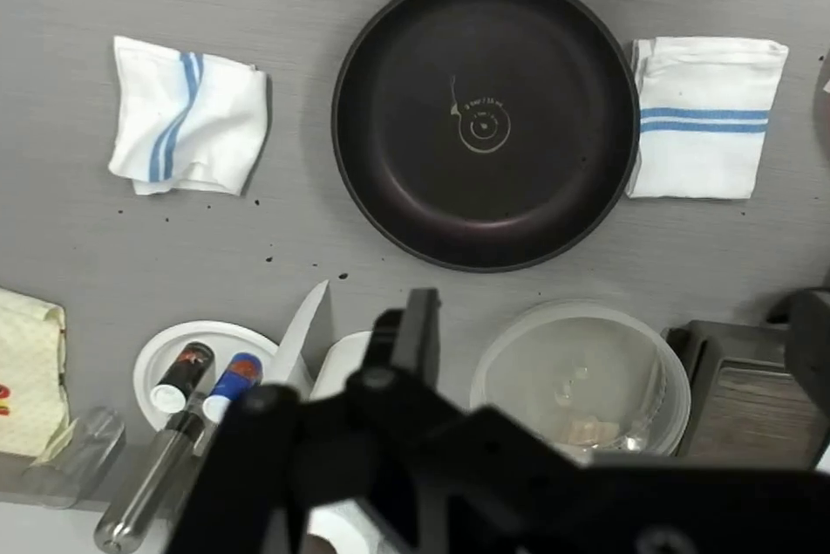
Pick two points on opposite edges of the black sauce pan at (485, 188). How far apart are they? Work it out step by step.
True size ≈ 30.4 cm
Edges: (346, 54), (628, 183)
Size in the image = √((628 - 346)² + (183 - 54)²) = 310 px
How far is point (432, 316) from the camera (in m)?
0.15
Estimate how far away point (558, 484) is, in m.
0.09
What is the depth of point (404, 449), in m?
0.10
